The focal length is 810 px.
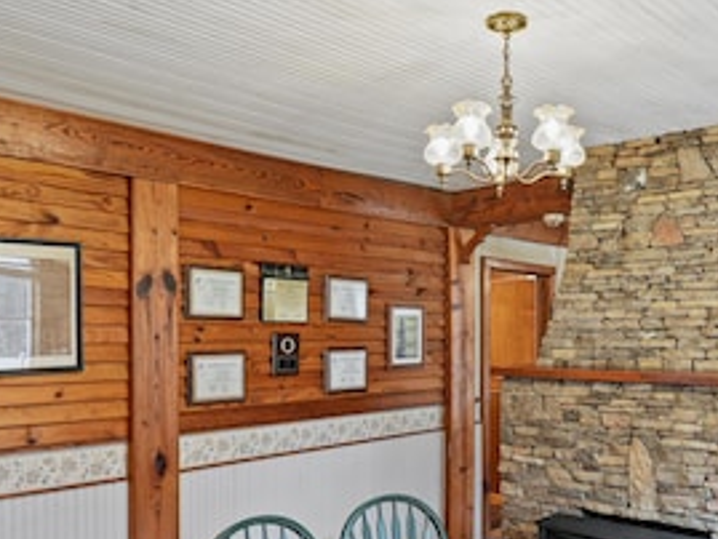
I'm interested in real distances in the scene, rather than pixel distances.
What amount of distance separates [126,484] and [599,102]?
2682 millimetres

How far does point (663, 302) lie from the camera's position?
12.4ft

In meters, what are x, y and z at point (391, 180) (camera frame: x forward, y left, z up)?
(5.03, -0.22, 0.52)

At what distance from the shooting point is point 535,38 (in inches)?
105

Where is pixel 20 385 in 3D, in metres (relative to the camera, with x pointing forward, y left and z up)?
(3.53, 1.38, -0.50)

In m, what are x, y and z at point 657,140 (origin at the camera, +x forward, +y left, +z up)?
(3.87, -1.46, 0.62)

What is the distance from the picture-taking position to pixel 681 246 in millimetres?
3733

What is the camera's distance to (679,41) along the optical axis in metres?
2.64

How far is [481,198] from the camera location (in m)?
5.18

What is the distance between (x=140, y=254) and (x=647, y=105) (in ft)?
7.67

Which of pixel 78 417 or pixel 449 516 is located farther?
pixel 449 516

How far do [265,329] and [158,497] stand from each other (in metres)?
1.04

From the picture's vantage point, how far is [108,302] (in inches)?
151

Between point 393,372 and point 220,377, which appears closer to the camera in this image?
point 220,377

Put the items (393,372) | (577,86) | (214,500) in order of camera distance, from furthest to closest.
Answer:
(393,372) > (214,500) > (577,86)

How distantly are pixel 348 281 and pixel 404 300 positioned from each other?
1.62 feet

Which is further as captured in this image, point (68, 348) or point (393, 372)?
point (393, 372)

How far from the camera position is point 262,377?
4.37 m

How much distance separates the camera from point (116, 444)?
377 cm

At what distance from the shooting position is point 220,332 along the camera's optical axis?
4222 millimetres

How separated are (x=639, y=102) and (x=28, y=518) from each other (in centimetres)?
307

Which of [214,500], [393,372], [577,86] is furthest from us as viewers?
[393,372]

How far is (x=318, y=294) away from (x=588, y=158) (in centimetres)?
167
